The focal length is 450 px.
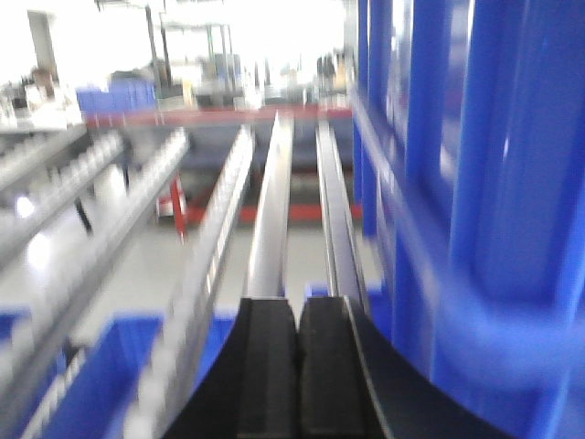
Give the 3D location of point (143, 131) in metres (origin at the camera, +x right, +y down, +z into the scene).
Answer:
(-0.330, -0.161, 1.011)

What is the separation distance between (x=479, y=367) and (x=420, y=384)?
4.78 inches

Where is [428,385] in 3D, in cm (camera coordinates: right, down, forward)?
(2.3, 3.1, 7.8)

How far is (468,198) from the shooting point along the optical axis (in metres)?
0.21

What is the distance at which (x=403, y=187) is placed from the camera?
0.31 meters

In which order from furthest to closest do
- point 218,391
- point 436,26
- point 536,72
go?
point 436,26
point 536,72
point 218,391

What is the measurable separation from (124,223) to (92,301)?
0.14 m

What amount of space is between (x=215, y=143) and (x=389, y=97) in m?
0.57

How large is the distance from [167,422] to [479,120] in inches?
11.40

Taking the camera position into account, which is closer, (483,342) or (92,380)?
(483,342)

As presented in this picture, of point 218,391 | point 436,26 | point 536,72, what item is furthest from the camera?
point 436,26

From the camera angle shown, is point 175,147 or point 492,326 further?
point 175,147

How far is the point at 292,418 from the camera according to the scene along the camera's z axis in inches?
2.84

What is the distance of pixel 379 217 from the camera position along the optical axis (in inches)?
21.81

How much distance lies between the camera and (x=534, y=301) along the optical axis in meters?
0.19

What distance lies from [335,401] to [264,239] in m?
0.44

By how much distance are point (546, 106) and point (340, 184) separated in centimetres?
52.1

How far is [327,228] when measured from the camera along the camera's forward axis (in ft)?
1.88

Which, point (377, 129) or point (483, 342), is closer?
point (483, 342)

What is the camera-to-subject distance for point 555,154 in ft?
0.57

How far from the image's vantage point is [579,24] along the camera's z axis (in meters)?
0.13

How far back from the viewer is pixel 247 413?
72 mm

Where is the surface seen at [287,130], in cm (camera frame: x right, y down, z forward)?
(-0.8, -14.4, 88.9)
